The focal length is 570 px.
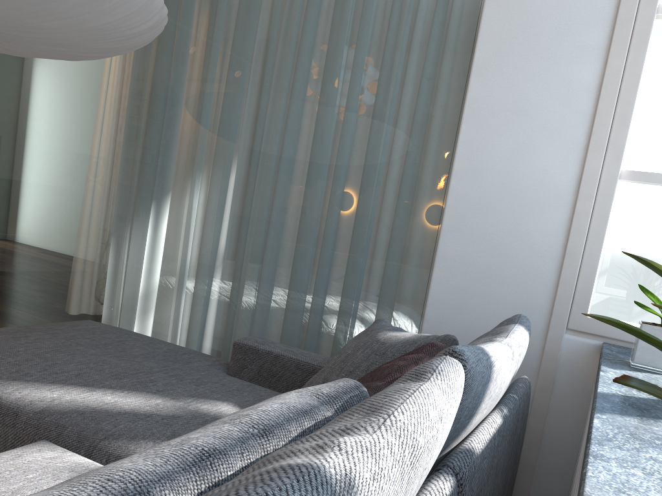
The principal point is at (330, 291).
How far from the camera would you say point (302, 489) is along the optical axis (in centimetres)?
43

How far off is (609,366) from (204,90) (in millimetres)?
2074

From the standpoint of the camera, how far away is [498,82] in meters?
2.06

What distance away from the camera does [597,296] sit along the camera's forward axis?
2662 centimetres

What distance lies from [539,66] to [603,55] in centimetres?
20

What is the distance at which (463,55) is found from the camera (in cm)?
211

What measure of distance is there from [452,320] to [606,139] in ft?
2.65

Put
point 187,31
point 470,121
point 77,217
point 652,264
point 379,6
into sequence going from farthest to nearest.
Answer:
point 77,217
point 187,31
point 379,6
point 470,121
point 652,264

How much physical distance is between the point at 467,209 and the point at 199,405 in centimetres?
118

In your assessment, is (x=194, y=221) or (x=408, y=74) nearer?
(x=408, y=74)

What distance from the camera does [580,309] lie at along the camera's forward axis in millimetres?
1955

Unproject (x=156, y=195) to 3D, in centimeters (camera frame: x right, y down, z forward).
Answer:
(-85, -47, 279)

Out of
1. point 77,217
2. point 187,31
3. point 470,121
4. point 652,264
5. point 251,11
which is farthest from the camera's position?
point 77,217

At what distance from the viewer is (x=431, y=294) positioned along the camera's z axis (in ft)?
7.20

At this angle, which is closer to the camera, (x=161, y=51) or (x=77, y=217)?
(x=161, y=51)

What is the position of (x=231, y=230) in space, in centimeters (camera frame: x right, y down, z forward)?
(-45, -27, 260)

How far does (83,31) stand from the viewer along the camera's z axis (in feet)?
5.54

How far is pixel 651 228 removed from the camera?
2585cm

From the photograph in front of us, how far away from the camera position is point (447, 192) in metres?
2.25

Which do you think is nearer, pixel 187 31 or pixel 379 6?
pixel 379 6

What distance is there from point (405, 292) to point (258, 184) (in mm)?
828

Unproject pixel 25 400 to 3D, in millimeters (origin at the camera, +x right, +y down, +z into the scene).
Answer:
(-854, 305, 1598)

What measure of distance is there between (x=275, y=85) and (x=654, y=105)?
27.6m
